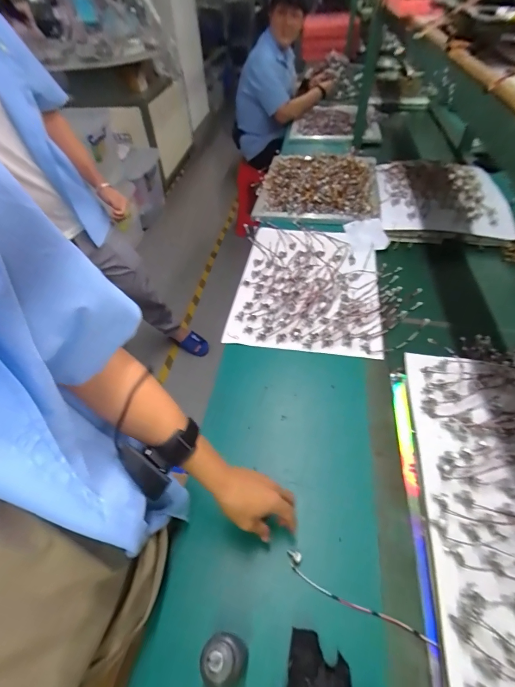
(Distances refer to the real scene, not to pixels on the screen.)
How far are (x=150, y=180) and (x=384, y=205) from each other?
1855 millimetres

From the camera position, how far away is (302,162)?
1158mm

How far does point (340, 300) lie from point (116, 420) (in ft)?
1.94

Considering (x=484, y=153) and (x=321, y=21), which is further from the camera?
(x=321, y=21)

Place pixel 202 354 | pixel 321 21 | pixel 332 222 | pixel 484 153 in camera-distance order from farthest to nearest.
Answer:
pixel 321 21, pixel 202 354, pixel 484 153, pixel 332 222

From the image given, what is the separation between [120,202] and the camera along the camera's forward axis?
105.0cm

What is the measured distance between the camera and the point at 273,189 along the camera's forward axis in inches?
45.94

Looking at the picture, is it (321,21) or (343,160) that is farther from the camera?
(321,21)

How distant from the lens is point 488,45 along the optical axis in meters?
0.39

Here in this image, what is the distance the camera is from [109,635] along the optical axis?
1.140 ft

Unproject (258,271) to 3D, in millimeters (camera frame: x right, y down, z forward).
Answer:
(2, -191, 890)

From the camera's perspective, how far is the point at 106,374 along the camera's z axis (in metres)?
0.37

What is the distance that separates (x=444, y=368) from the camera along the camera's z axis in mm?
579

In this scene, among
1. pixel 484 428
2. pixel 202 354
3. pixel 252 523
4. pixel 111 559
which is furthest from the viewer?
pixel 202 354

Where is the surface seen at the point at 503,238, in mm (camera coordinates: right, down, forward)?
(672, -287, 914)

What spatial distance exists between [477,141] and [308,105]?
36.96 inches

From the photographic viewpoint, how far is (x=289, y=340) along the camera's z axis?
0.74m

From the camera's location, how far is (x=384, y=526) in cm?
53.4

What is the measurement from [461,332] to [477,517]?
45.3 centimetres

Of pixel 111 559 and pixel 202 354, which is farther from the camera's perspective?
pixel 202 354

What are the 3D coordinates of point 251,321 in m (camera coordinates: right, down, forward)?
(-0.014, -0.053, 0.784)

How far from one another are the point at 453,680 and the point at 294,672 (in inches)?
6.36

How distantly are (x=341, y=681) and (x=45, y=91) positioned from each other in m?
1.32
